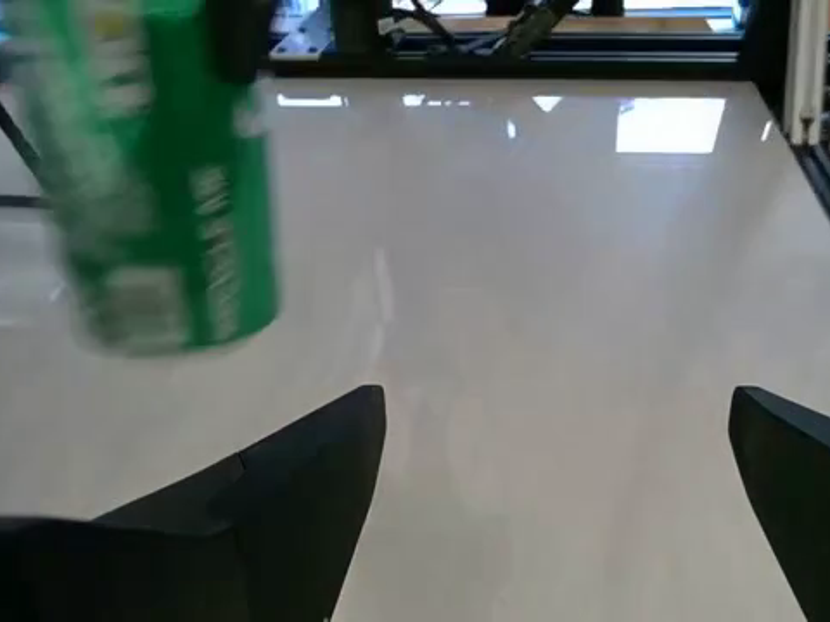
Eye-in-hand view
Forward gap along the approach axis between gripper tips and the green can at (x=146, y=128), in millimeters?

62 millimeters

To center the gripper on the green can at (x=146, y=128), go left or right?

Left

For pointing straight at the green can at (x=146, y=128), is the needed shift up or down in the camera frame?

Up

